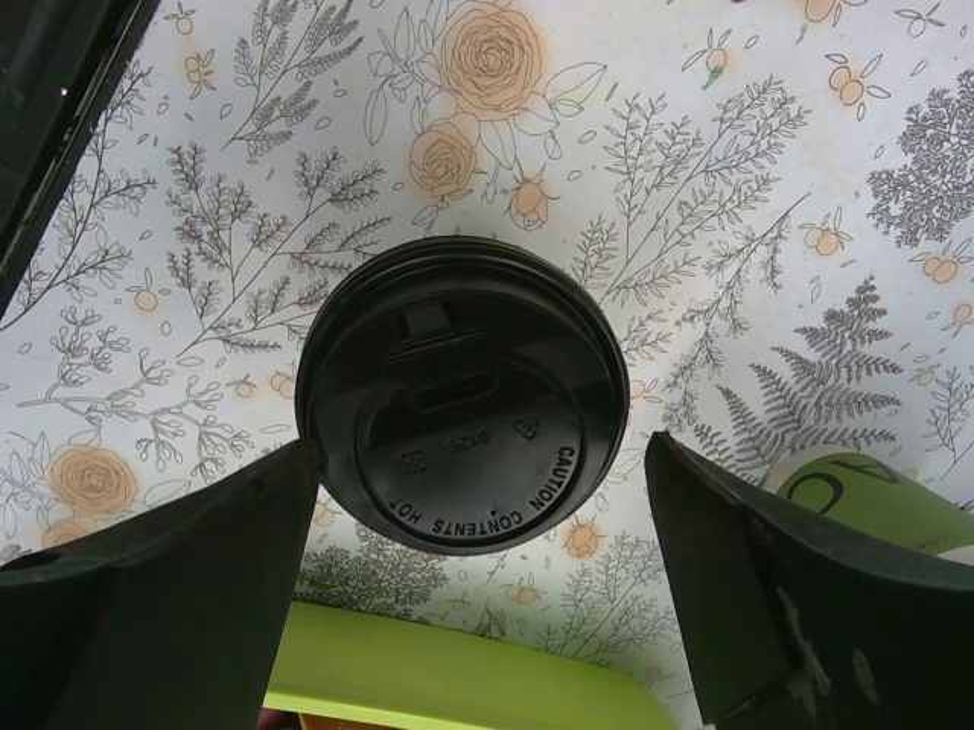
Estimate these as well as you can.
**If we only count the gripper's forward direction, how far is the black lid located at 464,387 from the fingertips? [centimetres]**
1.0 centimetres

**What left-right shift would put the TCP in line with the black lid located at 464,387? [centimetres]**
0.4 centimetres to the left

